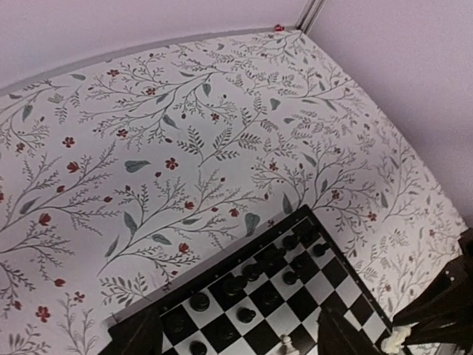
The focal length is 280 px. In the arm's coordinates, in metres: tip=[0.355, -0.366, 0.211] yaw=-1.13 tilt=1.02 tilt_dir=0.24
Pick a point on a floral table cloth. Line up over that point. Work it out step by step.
Floral table cloth: at (123, 170)
Where the gripper would land: (181, 329)
Error right in the image ≈ -0.085 m
Error up in the image ≈ 0.177 m
Image right, in the arm's axes = (cos(yaw), sin(yaw)) = (cos(-1.13), sin(-1.13)) = (0.427, -0.904)
Image up, in the arm's axes = (-sin(yaw), cos(yaw)) = (0.904, 0.427)
Move = error right · image right + error up · image up = -0.085 · (0.427, -0.904) + 0.177 · (0.904, 0.427) = (0.124, 0.152) m
Target = tip + move = (0.355, -0.366) + (0.124, 0.152) = (0.479, -0.214) m
Distance to move = √(0.124² + 0.152²) = 0.196 m
Already lined up (within 0.02 m)? 0.196 ≥ 0.02, so no
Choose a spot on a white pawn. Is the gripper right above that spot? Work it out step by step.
White pawn: at (292, 351)
Where the gripper would land: (181, 329)
Error right in the image ≈ 0.113 m
Error up in the image ≈ -0.023 m
Image right, in the arm's axes = (cos(yaw), sin(yaw)) = (cos(-1.13), sin(-1.13)) = (0.427, -0.904)
Image up, in the arm's axes = (-sin(yaw), cos(yaw)) = (0.904, 0.427)
Move = error right · image right + error up · image up = 0.113 · (0.427, -0.904) + (-0.023) · (0.904, 0.427) = (0.027, -0.112) m
Target = tip + move = (0.355, -0.366) + (0.027, -0.112) = (0.382, -0.478) m
Distance to move = √(0.027² + (-0.112)²) = 0.115 m
Lined up (within 0.02 m)? 0.115 ≥ 0.02, so no
